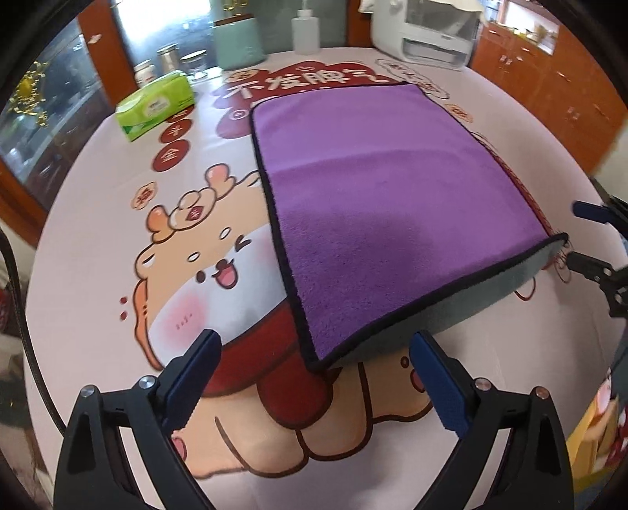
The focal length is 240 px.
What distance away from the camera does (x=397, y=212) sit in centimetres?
18.4

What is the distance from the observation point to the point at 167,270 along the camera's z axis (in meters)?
0.17

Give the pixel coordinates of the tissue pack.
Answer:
(157,104)

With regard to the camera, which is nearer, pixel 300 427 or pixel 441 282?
pixel 300 427

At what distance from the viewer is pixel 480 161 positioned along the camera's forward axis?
8.66 inches

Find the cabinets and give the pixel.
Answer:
(550, 90)

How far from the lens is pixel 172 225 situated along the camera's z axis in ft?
0.63

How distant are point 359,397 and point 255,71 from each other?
0.55 metres

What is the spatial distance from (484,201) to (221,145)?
29.1 cm

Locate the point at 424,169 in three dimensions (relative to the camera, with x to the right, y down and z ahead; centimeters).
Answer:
(11.1, -9.5, 20.7)

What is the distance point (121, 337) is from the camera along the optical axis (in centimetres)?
14.7

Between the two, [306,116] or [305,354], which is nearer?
[305,354]

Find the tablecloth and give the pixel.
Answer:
(98, 243)

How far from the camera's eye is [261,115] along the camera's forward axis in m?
0.25

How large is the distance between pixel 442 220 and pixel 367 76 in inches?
13.42

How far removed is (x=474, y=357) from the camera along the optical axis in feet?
0.44

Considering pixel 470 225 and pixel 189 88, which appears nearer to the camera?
pixel 470 225

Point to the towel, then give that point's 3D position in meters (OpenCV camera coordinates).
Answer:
(393, 220), at (0.064, -0.036, 0.180)

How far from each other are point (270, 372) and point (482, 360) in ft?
0.49

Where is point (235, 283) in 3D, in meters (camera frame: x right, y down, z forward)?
(-0.055, 0.013, 0.166)

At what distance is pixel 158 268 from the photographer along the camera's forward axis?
0.566ft
